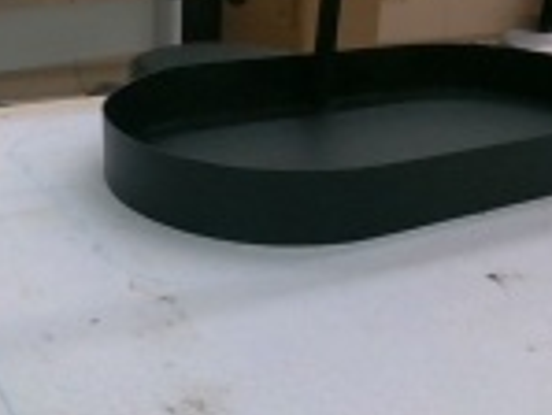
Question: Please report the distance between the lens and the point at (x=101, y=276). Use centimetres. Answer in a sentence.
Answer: The point at (x=101, y=276) lies at roughly 28.0 centimetres from the camera.

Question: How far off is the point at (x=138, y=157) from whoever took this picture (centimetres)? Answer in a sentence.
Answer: The range from the camera to the point at (x=138, y=157) is 31.5 centimetres.

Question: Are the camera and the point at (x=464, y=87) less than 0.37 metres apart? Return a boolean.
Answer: False

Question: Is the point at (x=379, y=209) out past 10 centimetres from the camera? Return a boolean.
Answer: True

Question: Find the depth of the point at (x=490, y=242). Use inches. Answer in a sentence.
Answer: The point at (x=490, y=242) lies at roughly 12.8 inches from the camera.

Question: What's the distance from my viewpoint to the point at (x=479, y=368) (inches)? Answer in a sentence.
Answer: Relative to the camera, the point at (x=479, y=368) sits at a depth of 9.6 inches.

